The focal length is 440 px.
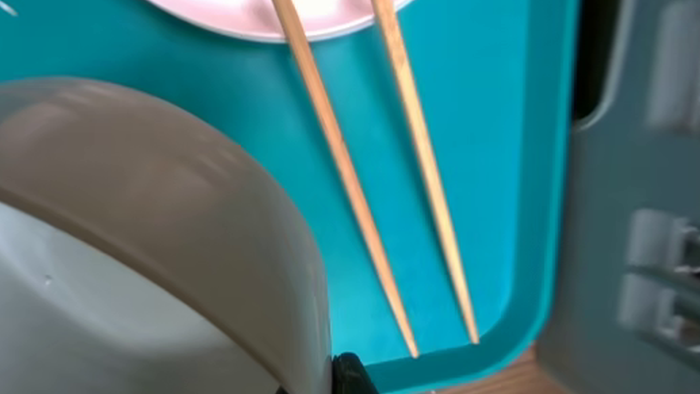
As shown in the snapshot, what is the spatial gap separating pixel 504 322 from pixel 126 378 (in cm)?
20.7

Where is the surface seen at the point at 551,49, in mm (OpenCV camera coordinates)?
(98, -72, 222)

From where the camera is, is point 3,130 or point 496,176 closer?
point 3,130

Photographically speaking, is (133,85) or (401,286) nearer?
(133,85)

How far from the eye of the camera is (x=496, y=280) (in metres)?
0.26

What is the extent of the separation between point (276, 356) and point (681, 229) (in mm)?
196

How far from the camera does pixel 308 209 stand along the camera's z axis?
0.22m

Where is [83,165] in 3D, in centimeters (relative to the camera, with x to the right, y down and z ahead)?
(-4.0, -0.5, 6.4)

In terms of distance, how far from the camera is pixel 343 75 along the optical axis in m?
0.20

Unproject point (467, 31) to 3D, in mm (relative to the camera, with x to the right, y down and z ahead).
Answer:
(56, -79, 216)

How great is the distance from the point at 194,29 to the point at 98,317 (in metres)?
0.12

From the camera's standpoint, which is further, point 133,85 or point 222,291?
point 133,85

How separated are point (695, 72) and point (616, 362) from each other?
0.14 m

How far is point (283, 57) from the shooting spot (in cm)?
19.7

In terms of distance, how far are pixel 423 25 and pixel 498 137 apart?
0.07 meters

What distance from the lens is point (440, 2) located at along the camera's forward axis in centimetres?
21.0

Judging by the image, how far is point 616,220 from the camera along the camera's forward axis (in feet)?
0.71

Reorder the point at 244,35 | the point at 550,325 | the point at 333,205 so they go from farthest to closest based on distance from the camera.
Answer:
1. the point at 550,325
2. the point at 333,205
3. the point at 244,35

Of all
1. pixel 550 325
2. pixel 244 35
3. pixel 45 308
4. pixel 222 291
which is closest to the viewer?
pixel 222 291

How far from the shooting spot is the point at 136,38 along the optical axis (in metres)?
0.18

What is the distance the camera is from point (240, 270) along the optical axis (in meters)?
0.07

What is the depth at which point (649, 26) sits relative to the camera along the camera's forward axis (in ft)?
0.63

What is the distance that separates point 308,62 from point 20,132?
0.12 metres
